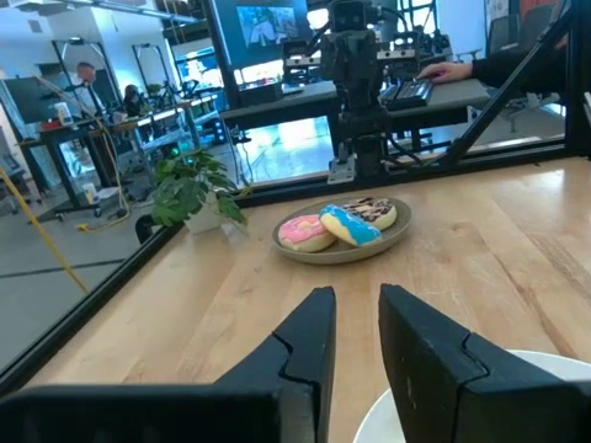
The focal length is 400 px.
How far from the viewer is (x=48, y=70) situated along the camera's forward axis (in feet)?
13.176

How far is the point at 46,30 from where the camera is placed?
4329 mm

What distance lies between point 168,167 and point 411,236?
1.341ft

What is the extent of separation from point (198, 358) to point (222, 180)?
36.9 centimetres

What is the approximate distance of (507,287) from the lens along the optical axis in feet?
1.208

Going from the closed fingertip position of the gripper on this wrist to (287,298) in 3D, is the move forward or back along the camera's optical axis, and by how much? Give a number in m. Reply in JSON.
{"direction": "forward", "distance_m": 0.332}

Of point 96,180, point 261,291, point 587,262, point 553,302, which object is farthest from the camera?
point 96,180

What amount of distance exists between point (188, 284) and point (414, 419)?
476 mm

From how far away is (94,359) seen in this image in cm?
41.7

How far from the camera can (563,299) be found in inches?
13.16

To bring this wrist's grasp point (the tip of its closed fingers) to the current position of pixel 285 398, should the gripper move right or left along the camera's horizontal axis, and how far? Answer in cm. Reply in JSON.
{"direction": "left", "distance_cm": 1.7}

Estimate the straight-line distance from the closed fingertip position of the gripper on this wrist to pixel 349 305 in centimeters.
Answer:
30.0

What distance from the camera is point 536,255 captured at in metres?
0.404

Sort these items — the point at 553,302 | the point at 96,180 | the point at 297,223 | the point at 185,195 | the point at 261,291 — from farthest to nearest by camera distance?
the point at 96,180, the point at 185,195, the point at 297,223, the point at 261,291, the point at 553,302

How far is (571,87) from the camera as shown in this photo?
0.623 metres

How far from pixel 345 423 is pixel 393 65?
45.2 cm

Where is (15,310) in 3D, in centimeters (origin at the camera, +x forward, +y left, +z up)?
(248.2, 169.8, -54.3)

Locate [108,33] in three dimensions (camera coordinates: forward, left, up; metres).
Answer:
(4.310, 1.970, 1.987)

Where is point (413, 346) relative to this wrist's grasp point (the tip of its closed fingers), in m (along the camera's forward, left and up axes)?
(-0.033, -0.007, -0.004)

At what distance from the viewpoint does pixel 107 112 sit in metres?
3.748

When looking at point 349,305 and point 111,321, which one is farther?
point 111,321

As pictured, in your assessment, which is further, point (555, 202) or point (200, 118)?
point (200, 118)

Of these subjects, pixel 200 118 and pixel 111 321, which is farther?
pixel 200 118

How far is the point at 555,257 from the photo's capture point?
1.292 ft

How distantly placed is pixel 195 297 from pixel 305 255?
144 mm

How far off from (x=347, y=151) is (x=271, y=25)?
0.560 metres

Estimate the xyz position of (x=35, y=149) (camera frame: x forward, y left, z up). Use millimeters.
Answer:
(3819, 2423, 671)
